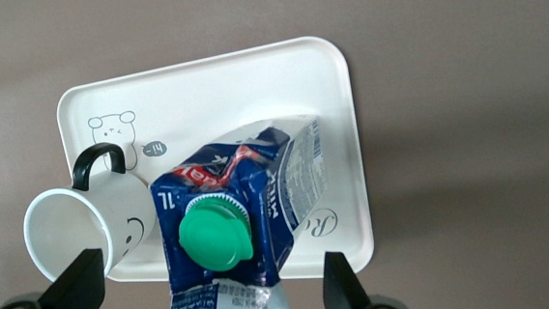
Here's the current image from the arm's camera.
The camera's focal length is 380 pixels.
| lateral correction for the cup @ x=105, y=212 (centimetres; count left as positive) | +11 |
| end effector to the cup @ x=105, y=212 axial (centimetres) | 16 |
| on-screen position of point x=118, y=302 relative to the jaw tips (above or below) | below |
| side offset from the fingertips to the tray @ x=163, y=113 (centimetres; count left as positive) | +7 |
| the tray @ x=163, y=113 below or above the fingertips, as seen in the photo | above |
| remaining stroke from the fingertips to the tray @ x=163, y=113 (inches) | 9 |
